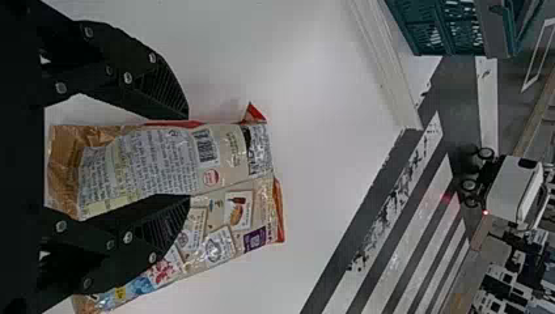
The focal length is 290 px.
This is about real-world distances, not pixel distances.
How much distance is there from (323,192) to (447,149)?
10.236ft

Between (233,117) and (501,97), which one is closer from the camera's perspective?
(233,117)

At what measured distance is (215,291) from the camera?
0.378m

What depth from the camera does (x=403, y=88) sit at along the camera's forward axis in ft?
1.611

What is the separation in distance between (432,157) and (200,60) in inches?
118.66

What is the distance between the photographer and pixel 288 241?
45.3 centimetres

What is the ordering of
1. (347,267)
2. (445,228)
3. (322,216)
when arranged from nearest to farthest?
(322,216) < (347,267) < (445,228)

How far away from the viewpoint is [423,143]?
2598mm

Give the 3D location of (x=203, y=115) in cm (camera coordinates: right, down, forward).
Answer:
(-8.4, -4.3, 30.5)

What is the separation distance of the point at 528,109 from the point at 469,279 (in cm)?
360.7

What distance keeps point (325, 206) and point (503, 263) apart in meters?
6.611

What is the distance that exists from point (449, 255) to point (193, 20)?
533.2 cm

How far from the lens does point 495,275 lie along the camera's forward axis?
709.6 centimetres

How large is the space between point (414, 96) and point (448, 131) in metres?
2.762

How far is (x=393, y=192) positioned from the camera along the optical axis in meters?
2.455

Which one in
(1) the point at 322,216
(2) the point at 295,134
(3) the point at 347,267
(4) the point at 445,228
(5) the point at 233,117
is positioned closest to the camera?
(5) the point at 233,117

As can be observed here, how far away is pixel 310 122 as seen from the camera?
41.7 centimetres

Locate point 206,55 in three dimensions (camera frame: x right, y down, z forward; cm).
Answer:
(-7.7, -10.2, 28.8)

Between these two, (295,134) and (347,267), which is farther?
(347,267)

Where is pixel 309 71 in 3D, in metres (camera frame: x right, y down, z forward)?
(0.038, -0.116, 0.388)

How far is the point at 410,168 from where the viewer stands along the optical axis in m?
2.556

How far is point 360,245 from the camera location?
2305mm

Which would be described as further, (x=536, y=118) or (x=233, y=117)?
(x=536, y=118)
